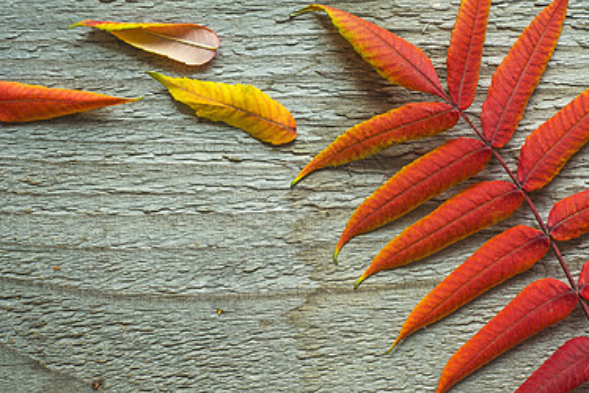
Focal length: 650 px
depth to the red leaflet at x=449, y=224 (cm):
28.6
the yellow leaf at x=234, y=107 z distance from camera (cm):
29.5
point x=564, y=179 distance from viewpoint (cm):
30.4
